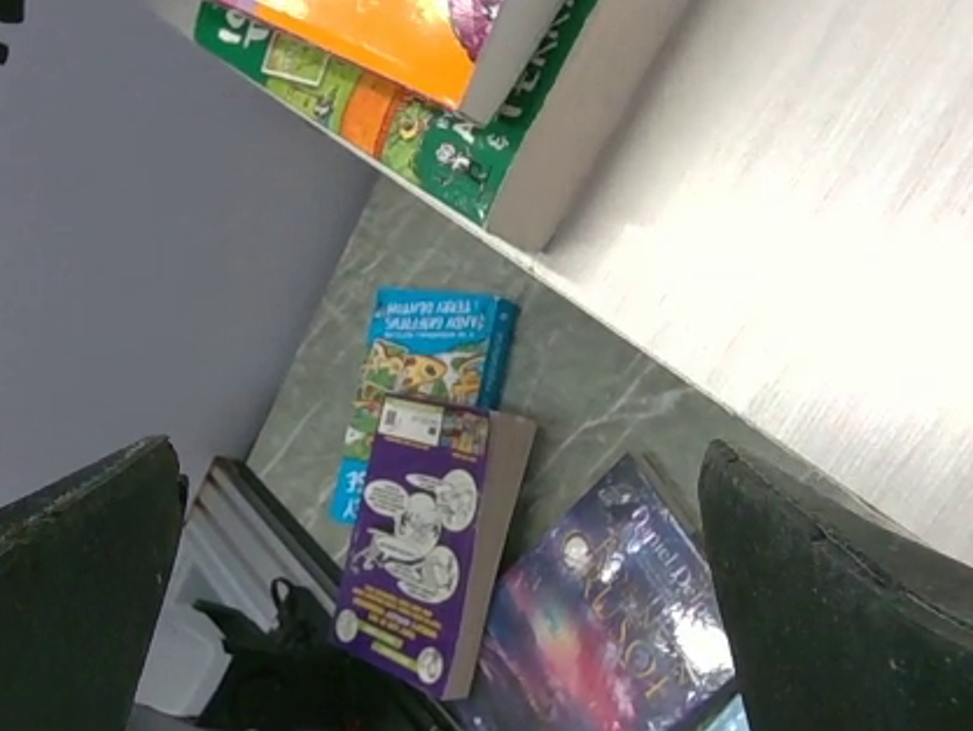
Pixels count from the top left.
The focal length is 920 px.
Query: Is the green book at (512, 173) left or right of the robot hand? Tell me briefly.
Result: Right.
Query: What's the approach-axis offset to the green book at (512, 173) from the fingertips? Tell me briefly.
Result: About 9.2cm, forward only.
